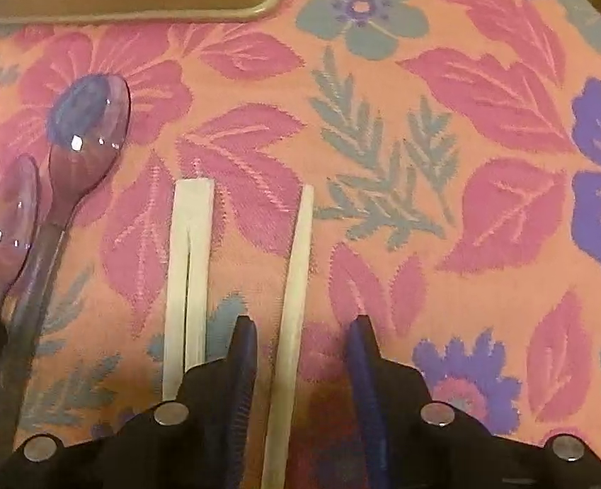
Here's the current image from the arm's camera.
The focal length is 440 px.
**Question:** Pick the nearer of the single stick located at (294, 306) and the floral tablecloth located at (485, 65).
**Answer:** The single stick.

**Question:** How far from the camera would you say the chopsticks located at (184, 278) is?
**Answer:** Approximately 0.136 meters.

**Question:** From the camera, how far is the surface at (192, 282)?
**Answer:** Approximately 0.135 meters.

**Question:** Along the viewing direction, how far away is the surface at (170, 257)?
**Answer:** Approximately 0.139 meters.

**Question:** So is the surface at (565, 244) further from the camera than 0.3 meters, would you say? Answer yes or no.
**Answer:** No.

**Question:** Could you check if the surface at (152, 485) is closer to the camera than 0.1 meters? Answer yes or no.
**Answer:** Yes.

